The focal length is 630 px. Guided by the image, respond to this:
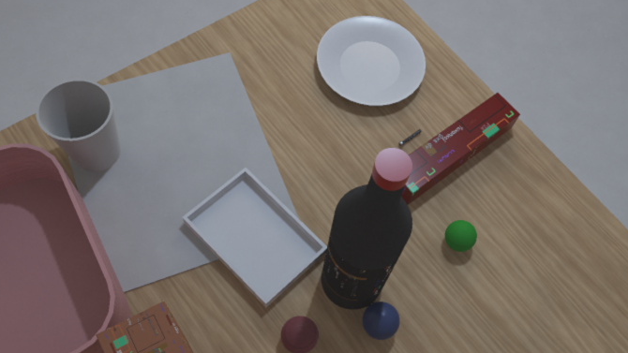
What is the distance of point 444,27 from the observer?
187.1cm

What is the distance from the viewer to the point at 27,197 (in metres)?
0.784

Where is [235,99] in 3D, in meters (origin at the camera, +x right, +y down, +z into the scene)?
(-0.105, -0.104, 0.867)

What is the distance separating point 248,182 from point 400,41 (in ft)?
1.019

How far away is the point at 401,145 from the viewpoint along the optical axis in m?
0.847

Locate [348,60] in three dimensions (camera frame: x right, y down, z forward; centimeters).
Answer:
(5.0, -16.6, 90.7)

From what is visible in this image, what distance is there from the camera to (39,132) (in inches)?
32.74

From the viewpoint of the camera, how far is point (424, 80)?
0.903 meters

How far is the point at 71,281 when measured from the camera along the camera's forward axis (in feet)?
2.430

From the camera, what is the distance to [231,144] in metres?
0.836

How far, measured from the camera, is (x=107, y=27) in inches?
70.73

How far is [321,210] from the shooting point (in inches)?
31.65

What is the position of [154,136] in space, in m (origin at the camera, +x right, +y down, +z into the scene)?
(-0.206, -0.052, 0.835)
